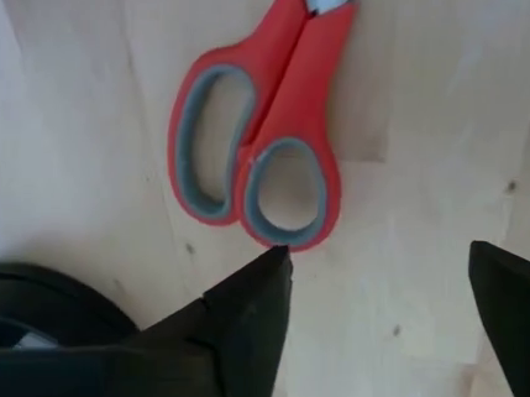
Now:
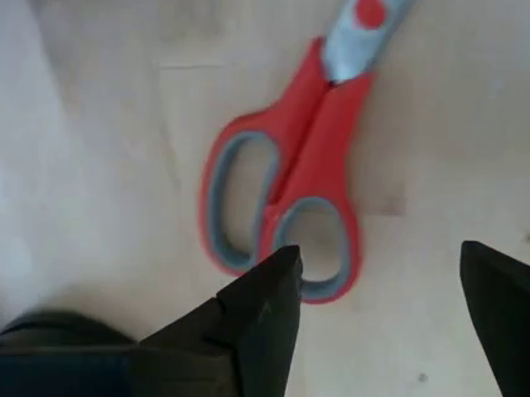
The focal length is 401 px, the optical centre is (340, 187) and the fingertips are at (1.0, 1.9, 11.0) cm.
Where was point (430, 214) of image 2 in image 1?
[411, 160]
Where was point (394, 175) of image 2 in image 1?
[375, 117]
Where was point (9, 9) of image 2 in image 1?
out of view
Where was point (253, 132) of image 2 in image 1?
[227, 66]
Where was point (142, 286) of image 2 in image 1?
[110, 238]
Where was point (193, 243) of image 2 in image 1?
[163, 190]
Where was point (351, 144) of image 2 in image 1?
[331, 83]
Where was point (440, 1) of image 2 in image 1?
out of view
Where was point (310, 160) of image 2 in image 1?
[287, 98]
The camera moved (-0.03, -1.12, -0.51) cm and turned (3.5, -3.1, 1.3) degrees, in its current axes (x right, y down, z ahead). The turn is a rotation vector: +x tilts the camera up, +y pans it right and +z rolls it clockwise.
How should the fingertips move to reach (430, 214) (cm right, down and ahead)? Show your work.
In image 1: (411, 160)
Lens distortion: small
Without the rotation = (411, 160) rotated by (-3.5, 3.1, -1.3) degrees = (433, 183)
Parallax in y = 183 - 214 = -31 px
Pixels from centre = 183 - 187 = -4 px
Depth = (focal length · move down - pixels from centre · move ahead) / parallax = (401 · (-1.12) - (-4) · (-0.51)) / (-31) = (-449.12 - 2.04) / (-31) = -451.16 / (-31) = 14.6 cm
Right of the camera = (x - centre x) · depth / focal length = (430 - 340) · 14.6 / 401 = 3.3 cm
Down from the camera = (y - centre y) · depth / focal length = (214 - 187) · 14.6 / 401 = 1.0 cm
From the fingertips = (right, down, depth) - fingertips = (3.3, 1.0, 14.6) - (1.0, 1.9, 11.0) = (2.3, -0.9, 3.6) cm
Between the fingers? no
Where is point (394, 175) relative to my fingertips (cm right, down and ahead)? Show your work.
In image 1: (375, 117)
Lens distortion: small
Without the rotation = (375, 117) rotated by (-3.5, 3.1, -1.3) degrees = (395, 141)
Parallax in y = 141 - 175 = -34 px
Pixels from centre = 141 - 187 = -46 px
Depth = (focal length · move down - pixels from centre · move ahead) / parallax = (401 · (-1.12) - (-46) · (-0.51)) / (-34) = (-449.12 - 23.46) / (-34) = -472.58 / (-34) = 13.9 cm
Right of the camera = (x - centre x) · depth / focal length = (394 - 340) · 13.9 / 401 = 1.9 cm
Down from the camera = (y - centre y) · depth / focal length = (175 - 187) · 13.9 / 401 = -0.4 cm
From the fingertips = (right, down, depth) - fingertips = (1.9, -0.4, 13.9) - (1.0, 1.9, 11.0) = (0.9, -2.3, 2.9) cm
Between the fingers? no
